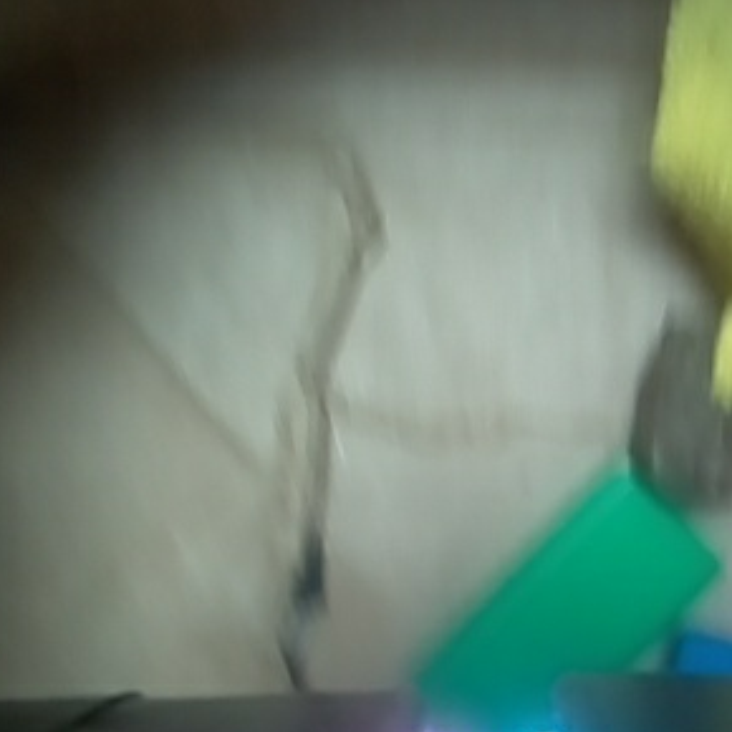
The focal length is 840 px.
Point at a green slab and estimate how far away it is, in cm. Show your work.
Pixel: (602, 591)
Edges: (473, 719), (678, 513)
Apparent size = √((678 - 473)² + (719 - 513)²) = 291 px
Real size ≈ 5.7 cm
Depth = focal length × real size / apparent size = 840 × 5.7 / 291 = 16.5 cm
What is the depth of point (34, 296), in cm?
18.0
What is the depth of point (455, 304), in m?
0.17
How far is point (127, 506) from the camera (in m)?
0.18
